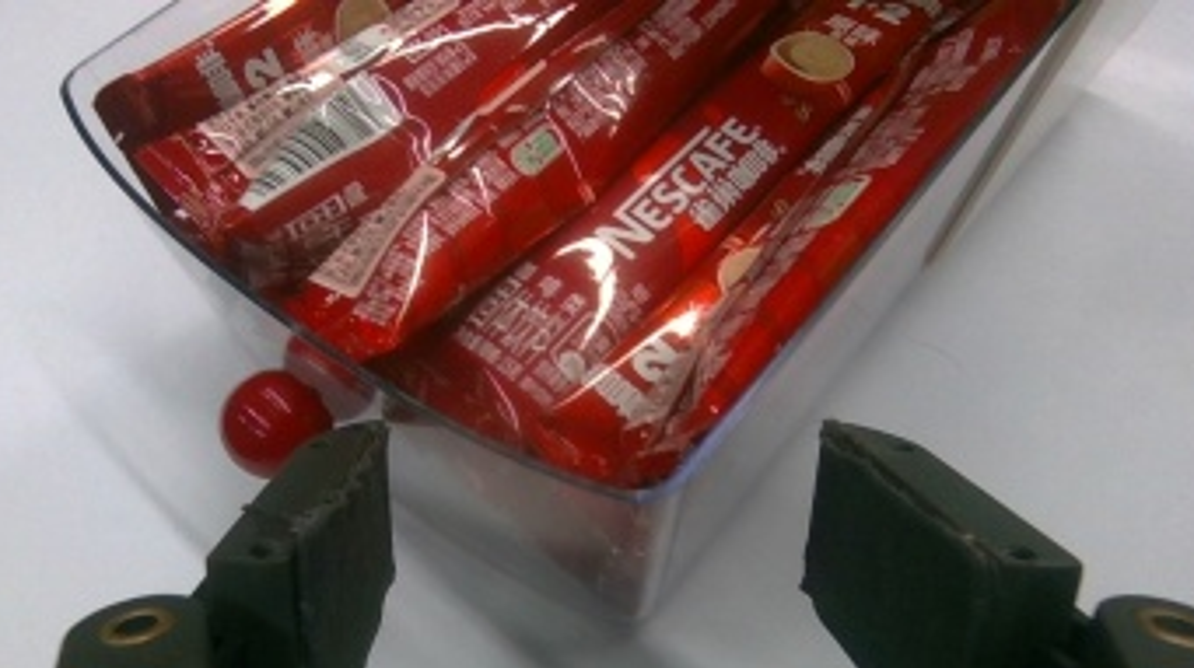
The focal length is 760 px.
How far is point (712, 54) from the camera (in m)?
0.139
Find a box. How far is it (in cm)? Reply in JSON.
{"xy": [600, 543], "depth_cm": 10.8}
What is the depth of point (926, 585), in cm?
7.5
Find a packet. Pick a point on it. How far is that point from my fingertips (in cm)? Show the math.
Where the fingertips would meet: pixel (591, 463), depth ~ 11.2 cm
Packet: pixel (456, 225), depth ~ 11.8 cm
Forward = object depth - fingertip depth = 11.8 - 11.2 = 0.6 cm
Right of the fingertips ~ -2.0 cm
Down from the fingertips ~ -3.7 cm
Total distance = sqrt(forward**2 + right**2 + down**2) = sqrt(0.6**2 + (-2.0)**2 + (-3.7)**2) = 4.2 cm
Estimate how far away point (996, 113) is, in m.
0.124
